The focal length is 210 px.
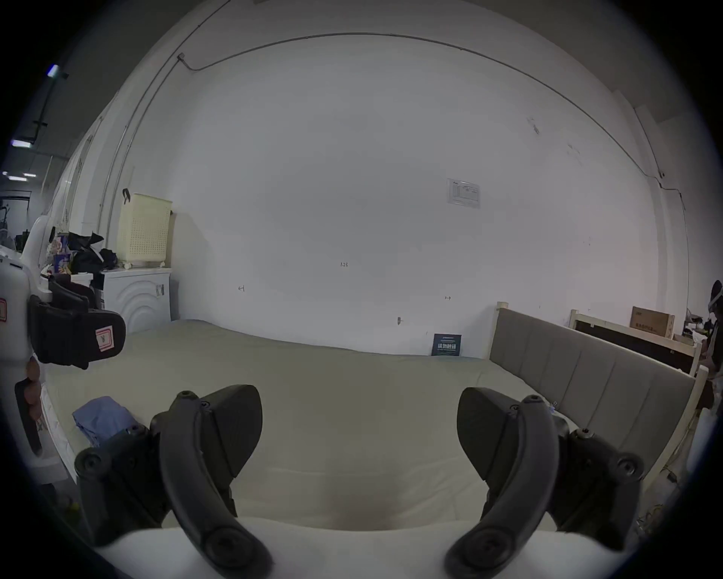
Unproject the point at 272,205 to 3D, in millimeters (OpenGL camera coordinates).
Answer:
(-538, 510, -1162)

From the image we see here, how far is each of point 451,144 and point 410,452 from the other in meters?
1.560

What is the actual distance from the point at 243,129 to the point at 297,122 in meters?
0.435

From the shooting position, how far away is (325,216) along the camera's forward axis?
3.800ft

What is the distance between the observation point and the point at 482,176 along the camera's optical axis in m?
1.098

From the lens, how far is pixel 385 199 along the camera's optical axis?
44.82 inches

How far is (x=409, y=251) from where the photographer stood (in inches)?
45.65

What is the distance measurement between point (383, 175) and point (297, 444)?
1.288 m

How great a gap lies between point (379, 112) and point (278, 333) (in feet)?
5.095

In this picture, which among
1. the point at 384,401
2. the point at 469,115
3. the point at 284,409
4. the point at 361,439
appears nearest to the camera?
the point at 361,439

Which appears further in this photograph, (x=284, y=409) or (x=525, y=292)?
(x=525, y=292)

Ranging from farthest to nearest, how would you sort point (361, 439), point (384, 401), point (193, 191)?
point (193, 191), point (384, 401), point (361, 439)

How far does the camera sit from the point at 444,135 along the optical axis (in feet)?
3.549

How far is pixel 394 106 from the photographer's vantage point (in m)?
1.070

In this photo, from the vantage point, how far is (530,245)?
1.122 m

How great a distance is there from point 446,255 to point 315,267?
74.9 centimetres

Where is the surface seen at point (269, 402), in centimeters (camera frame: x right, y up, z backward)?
(-29.2, -35.6, -57.8)

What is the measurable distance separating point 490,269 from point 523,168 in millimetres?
837

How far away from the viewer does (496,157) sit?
1.078 meters

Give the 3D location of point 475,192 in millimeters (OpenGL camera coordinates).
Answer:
(704, 598, -1112)

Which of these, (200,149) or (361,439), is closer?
(361,439)

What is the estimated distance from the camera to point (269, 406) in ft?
1.822

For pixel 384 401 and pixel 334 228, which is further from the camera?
pixel 334 228
